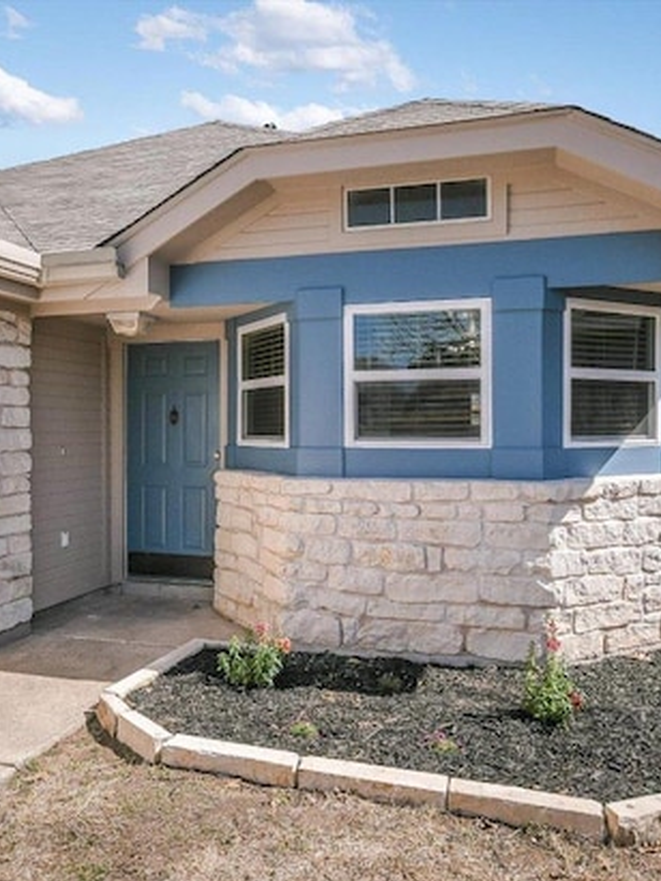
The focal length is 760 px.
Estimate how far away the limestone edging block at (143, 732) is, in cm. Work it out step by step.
Edges: (117, 716), (163, 745)
Physical span: about 28.4 cm
Apparent span = sqrt((163 - 117)^2 + (745 - 716)^2) = 54 px
Depth = focal length * physical span / apparent span = 760 * 28.4 / 54 = 399.7 cm
